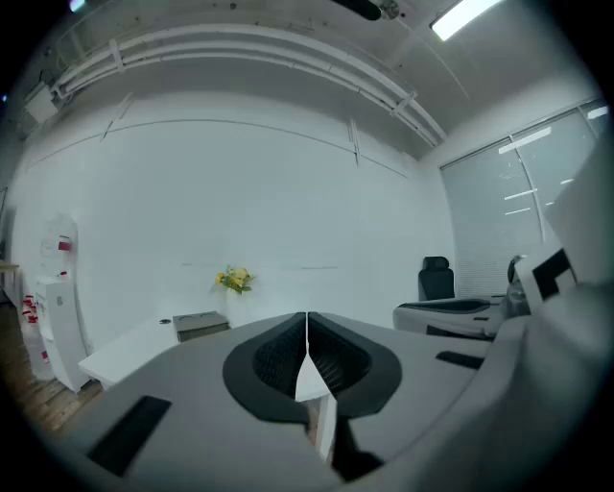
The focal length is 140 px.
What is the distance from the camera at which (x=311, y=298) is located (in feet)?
2.923

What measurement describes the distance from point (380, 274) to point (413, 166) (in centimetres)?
172.0

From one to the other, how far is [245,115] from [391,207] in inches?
59.59

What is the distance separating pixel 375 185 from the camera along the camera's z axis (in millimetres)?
1238

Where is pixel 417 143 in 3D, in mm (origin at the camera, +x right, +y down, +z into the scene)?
(1775, -1660, 1737)

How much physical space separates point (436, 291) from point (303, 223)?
160.8cm

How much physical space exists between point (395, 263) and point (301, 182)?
1.087 m

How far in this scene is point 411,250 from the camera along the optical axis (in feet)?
4.422

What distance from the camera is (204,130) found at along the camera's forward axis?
0.719 meters

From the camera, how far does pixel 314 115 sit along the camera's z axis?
3.541 feet

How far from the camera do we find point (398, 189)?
138.8 cm

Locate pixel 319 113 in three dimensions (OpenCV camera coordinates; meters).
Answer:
(0.108, -1.266, 1.108)

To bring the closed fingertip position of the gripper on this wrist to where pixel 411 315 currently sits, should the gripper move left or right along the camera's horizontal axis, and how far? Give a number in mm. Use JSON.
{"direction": "right", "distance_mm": 71}

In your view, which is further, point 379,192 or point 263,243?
point 379,192

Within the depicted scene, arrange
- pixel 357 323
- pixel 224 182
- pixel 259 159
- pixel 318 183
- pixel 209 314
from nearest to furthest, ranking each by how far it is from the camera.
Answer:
pixel 357 323 → pixel 209 314 → pixel 224 182 → pixel 259 159 → pixel 318 183

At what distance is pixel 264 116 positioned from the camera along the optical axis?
893mm

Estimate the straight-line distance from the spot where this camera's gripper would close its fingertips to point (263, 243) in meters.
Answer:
0.762

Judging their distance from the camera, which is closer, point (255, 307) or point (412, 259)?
point (255, 307)

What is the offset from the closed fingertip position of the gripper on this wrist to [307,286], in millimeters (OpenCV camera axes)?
(-16, 207, 780)

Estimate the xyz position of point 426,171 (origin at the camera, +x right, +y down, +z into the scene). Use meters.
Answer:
(1.802, -1.134, 1.717)

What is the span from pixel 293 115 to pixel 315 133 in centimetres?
25.0

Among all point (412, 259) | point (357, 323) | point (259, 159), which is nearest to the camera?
point (357, 323)

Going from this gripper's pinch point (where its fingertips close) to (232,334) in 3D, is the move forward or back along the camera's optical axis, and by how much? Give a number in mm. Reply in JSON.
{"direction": "back", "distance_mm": 40}

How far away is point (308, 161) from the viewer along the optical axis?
3.253 ft

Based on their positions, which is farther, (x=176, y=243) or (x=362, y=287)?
(x=362, y=287)

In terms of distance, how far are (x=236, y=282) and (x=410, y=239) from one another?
5.291 ft

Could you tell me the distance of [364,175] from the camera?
47.10 inches
